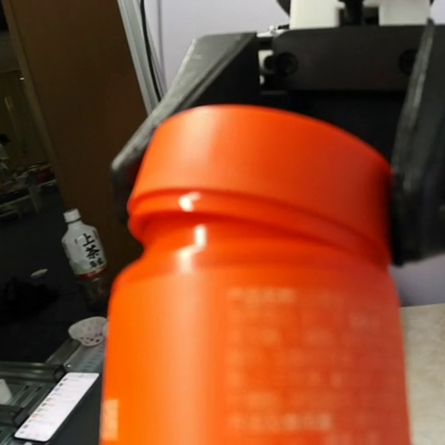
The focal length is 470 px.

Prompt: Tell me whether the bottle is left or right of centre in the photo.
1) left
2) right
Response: 1) left

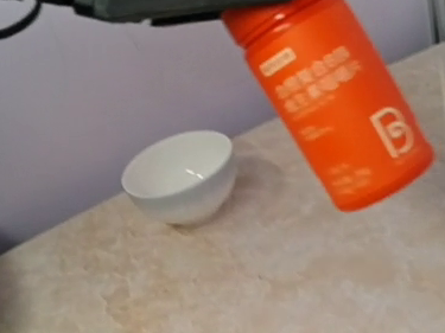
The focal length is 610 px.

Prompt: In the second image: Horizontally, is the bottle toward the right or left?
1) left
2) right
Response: 2) right

